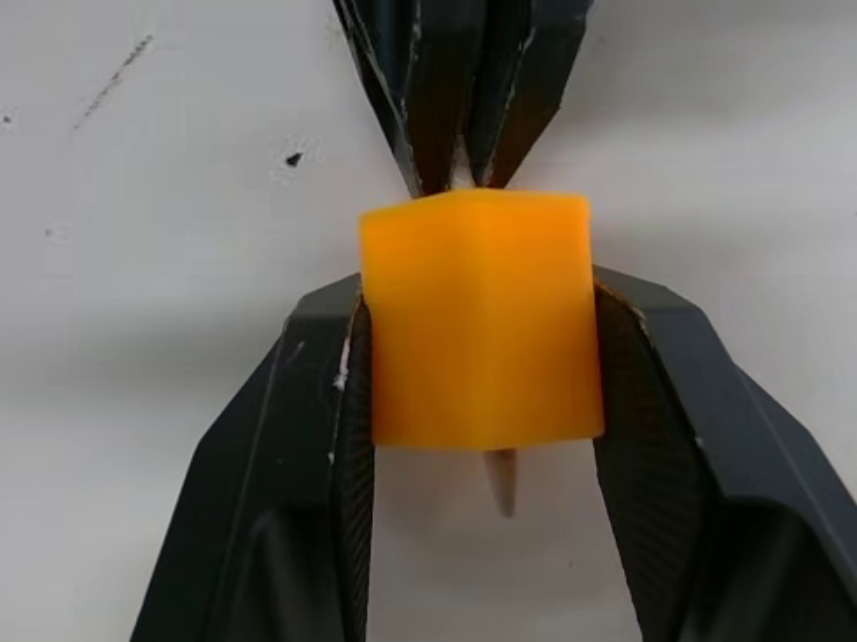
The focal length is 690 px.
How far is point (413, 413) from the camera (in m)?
0.08
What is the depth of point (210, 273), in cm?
10.4
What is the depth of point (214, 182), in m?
0.11
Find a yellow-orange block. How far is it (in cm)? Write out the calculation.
Pixel: (476, 277)
Edges: (471, 191), (489, 448)
Size in pixels = √((489 − 471)² + (448 − 191)²) = 258 px
True size ≈ 3.0 cm
Depth = focal length × true size / size in pixels = 690 × 3.0 / 258 = 8.0 cm
